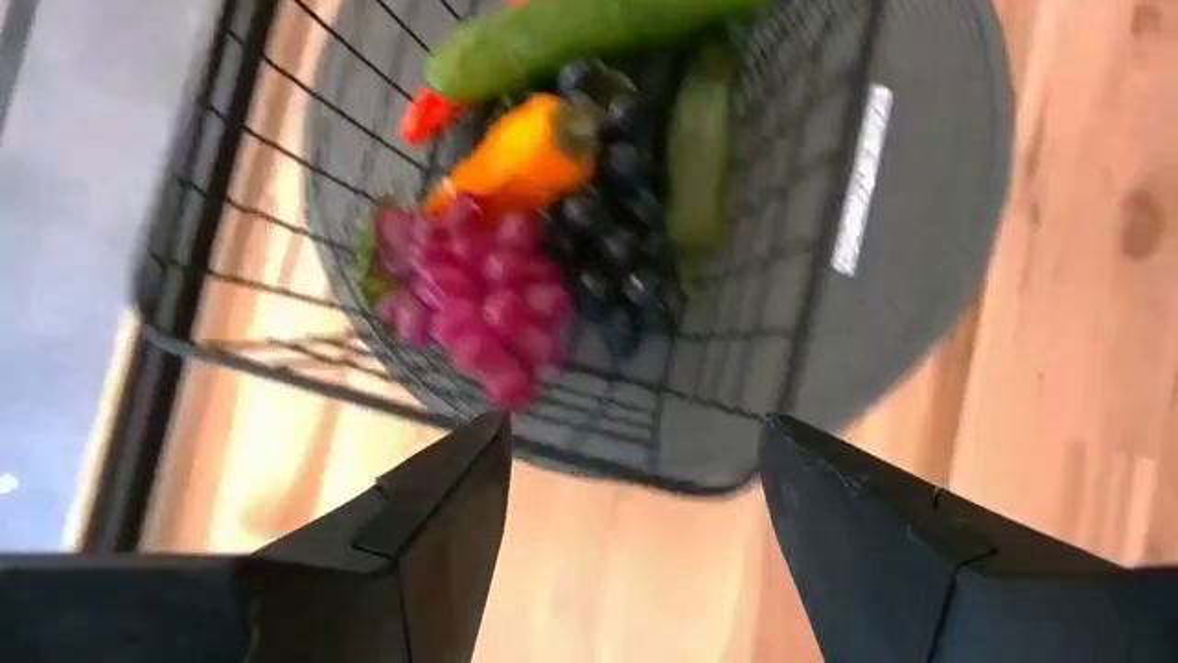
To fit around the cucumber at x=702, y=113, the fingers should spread 2.8 cm.
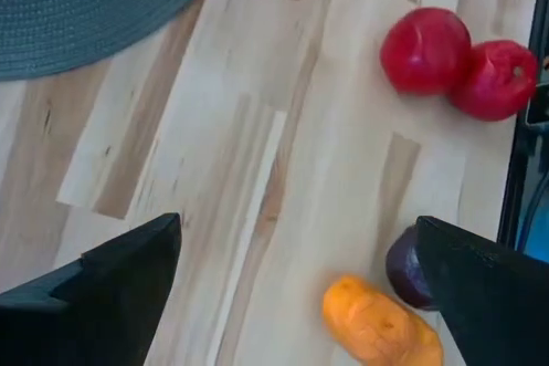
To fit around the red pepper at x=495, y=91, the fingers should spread 5.5 cm.
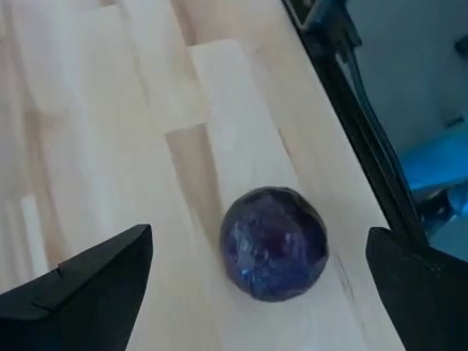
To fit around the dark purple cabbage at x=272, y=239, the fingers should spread 5.7 cm.
